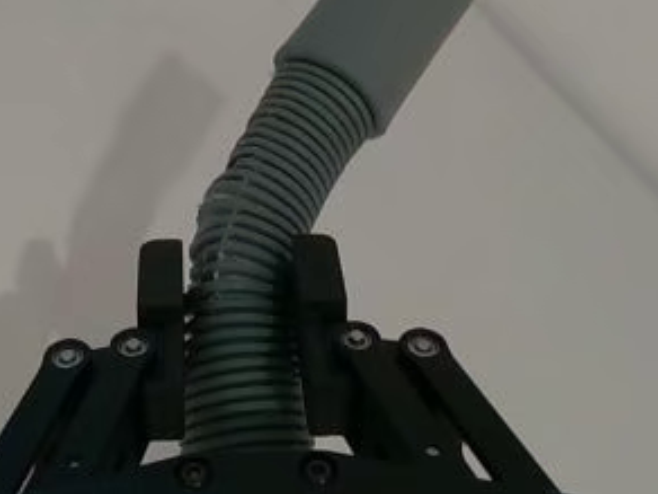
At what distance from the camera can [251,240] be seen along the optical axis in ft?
0.54

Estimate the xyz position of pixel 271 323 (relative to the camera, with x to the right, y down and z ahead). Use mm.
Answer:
(-11, 14, 162)

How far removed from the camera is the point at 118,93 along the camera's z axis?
0.29 m

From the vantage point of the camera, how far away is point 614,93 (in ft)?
1.40

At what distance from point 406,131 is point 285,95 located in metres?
0.18

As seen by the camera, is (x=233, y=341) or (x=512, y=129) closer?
(x=233, y=341)

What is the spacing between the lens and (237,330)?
0.16 m

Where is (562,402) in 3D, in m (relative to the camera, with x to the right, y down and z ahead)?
(0.079, 0.053, 0.322)

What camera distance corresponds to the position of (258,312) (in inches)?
6.37

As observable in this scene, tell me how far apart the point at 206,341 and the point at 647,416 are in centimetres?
22.6

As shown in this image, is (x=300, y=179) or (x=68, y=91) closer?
(x=300, y=179)

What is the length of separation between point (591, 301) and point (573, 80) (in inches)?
4.57

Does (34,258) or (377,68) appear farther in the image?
(34,258)

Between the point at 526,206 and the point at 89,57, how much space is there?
177mm

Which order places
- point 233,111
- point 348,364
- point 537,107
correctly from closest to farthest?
point 348,364, point 233,111, point 537,107

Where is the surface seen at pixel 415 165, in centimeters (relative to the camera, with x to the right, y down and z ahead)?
(3.2, -3.1, 34.1)

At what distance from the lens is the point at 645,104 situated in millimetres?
438

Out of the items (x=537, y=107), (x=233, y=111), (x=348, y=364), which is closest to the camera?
(x=348, y=364)

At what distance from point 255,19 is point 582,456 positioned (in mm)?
195

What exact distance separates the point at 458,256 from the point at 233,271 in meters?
0.18

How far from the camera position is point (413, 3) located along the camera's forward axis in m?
0.18

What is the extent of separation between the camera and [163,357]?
0.499 ft

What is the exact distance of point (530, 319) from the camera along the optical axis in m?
0.33
